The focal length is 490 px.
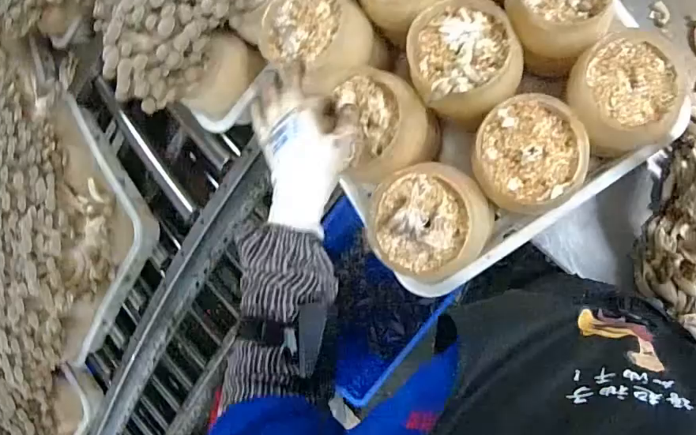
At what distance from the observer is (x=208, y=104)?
0.711 metres

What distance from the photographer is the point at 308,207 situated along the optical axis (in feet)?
1.572

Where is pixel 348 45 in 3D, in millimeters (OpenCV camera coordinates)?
(-7, -206, 565)

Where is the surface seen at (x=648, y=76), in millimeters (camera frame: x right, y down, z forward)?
(324, -156, 439)

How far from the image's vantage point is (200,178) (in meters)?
1.563

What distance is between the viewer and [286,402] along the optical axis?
406mm

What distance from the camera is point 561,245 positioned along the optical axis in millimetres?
621

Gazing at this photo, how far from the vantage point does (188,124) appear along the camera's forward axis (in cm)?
89.9

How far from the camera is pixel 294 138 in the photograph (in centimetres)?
48.0

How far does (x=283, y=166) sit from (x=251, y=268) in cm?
10.6

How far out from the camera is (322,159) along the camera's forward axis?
0.477 m

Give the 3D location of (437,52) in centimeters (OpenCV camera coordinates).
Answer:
(9.7, -18.6, 51.9)

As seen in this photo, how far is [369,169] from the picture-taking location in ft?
1.845
